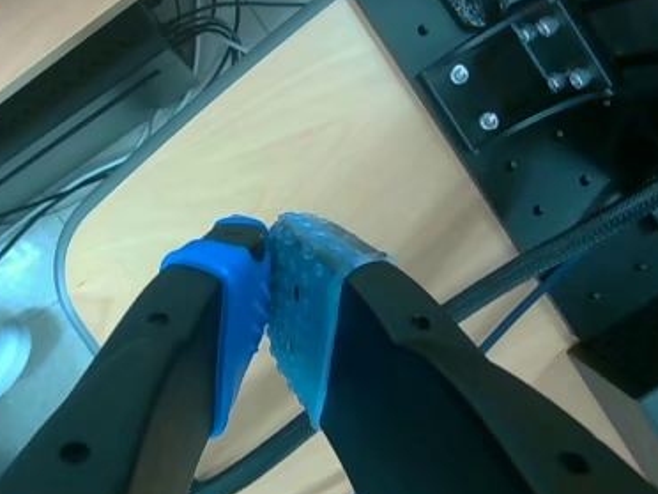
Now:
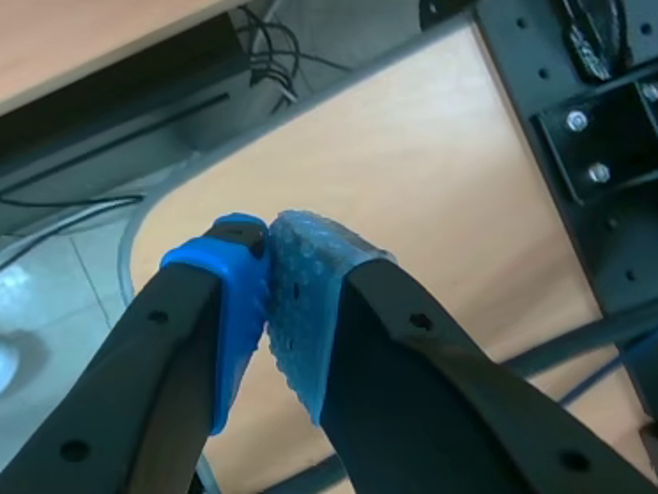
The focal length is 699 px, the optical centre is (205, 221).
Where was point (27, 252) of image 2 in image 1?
[20, 237]
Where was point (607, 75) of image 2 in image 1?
[482, 22]
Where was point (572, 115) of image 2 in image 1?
[454, 69]
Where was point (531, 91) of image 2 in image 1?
[413, 50]
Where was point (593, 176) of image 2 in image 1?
[483, 124]
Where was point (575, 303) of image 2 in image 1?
[491, 244]
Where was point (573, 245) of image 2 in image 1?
[480, 190]
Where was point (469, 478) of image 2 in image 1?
on the gripper
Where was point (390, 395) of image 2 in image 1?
on the gripper
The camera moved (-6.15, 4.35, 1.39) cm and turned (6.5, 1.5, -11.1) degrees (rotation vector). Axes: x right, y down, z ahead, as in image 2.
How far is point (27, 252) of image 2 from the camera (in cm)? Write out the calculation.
Match in image 1: (20, 237)
Lens distortion: small
Without the rotation = (20, 237) rotated by (-6.5, -1.5, 11.1) degrees = (-8, 278)
Shift in x = -8 - 27 = -35 px
Pixels from centre = -8 - 205 = -213 px
Depth = (focal length * move right - pixels from centre * move ahead) / shift = (699 * (-6.15) - (-213) * 1.39) / (-35) = (-4298.85 - (-296.07)) / (-35) = -4002.78 / (-35) = 114.4 cm
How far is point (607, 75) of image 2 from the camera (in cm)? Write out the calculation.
Match in image 1: (482, 22)
Lens distortion: small
Without the rotation = (482, 22) rotated by (-6.5, -1.5, 11.1) degrees = (480, 159)
Shift in x = 480 - 607 = -127 px
Pixels from centre = 480 - 205 = 275 px
Depth = (focal length * move right - pixels from centre * move ahead) / shift = (699 * (-6.15) - 275 * 1.39) / (-127) = (-4298.85 - 382.25) / (-127) = -4681.1 / (-127) = 36.9 cm
